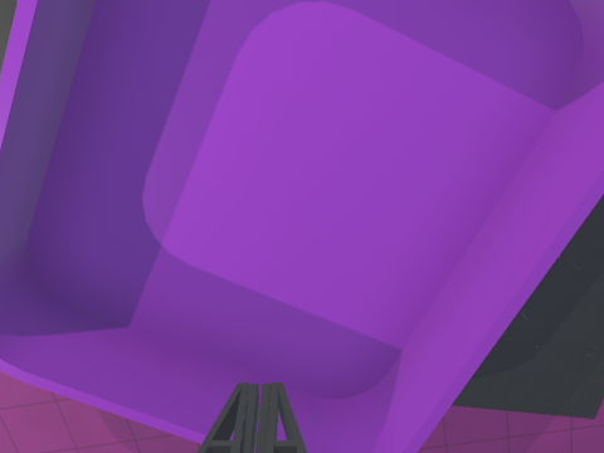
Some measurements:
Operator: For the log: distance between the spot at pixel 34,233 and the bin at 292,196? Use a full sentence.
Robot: A string stretched from the spot at pixel 34,233 to the bin at 292,196 would measure 161 mm.
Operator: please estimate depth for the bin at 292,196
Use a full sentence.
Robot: The z-distance from the camera to the bin at 292,196 is 322 mm.
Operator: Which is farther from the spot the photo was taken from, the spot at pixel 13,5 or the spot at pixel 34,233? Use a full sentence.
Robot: When the spot at pixel 13,5 and the spot at pixel 34,233 are compared by camera distance, the farther is the spot at pixel 34,233.
